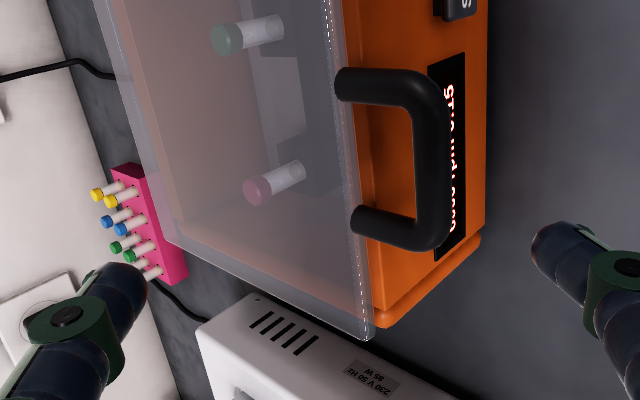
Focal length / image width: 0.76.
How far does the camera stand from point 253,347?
346 mm

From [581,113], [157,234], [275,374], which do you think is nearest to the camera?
[581,113]

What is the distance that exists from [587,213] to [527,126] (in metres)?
0.04

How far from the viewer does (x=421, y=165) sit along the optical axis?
0.13m

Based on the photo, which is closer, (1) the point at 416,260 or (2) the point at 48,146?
(1) the point at 416,260

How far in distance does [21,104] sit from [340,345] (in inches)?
15.93

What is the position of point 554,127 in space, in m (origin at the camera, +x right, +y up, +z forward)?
(0.094, 0.029, 0.196)

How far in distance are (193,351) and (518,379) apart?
1.454 feet

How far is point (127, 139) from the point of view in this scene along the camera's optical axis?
49.3cm

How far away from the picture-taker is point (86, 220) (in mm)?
568

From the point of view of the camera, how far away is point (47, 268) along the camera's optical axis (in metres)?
0.55

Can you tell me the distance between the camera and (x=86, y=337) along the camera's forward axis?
2.89 inches

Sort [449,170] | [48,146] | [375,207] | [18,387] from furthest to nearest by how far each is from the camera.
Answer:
1. [48,146]
2. [375,207]
3. [449,170]
4. [18,387]

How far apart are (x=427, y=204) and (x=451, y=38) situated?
0.242ft

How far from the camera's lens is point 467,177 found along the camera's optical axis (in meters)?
0.20

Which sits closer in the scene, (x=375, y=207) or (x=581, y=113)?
(x=375, y=207)

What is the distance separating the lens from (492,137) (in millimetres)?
217

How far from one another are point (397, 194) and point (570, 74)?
0.271 ft

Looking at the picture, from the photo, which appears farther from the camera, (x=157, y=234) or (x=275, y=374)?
(x=157, y=234)

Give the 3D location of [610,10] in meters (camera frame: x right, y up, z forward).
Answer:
(0.099, 0.065, 0.168)

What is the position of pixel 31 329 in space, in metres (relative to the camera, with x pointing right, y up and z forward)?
(-0.044, -0.020, 0.074)

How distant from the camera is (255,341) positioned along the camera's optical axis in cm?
35.2

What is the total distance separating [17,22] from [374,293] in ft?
1.58
